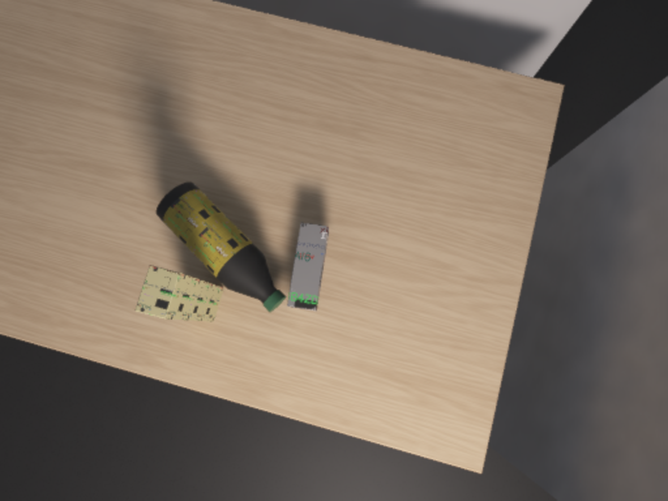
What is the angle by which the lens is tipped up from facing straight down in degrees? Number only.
9
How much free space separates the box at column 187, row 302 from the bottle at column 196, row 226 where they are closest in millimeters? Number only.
6
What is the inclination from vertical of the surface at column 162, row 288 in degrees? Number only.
90
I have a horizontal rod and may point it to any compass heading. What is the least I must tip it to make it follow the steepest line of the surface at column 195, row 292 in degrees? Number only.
90
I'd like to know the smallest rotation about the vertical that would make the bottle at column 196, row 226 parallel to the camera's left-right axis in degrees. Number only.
45
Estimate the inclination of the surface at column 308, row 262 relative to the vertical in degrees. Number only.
90
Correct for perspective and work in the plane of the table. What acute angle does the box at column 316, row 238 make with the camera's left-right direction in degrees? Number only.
81
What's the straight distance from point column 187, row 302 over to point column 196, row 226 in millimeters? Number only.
122
